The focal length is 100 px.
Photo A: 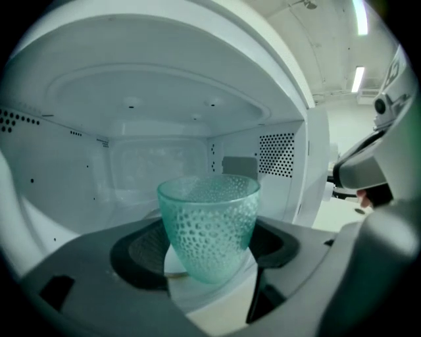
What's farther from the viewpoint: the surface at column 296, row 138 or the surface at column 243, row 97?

surface at column 296, row 138

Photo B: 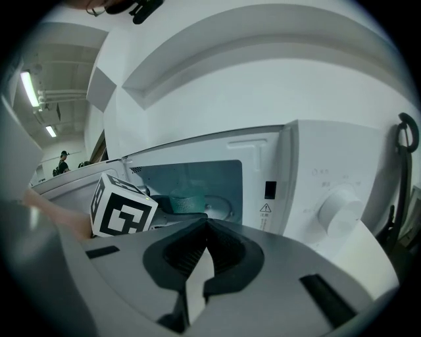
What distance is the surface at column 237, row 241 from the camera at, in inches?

2.4

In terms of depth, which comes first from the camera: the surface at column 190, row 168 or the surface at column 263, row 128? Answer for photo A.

surface at column 263, row 128

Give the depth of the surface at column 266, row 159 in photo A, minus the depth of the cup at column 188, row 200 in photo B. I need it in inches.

-1.7

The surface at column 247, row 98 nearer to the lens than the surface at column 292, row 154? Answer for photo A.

Yes

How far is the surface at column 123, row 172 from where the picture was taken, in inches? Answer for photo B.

8.6

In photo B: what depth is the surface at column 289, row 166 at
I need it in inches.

2.7

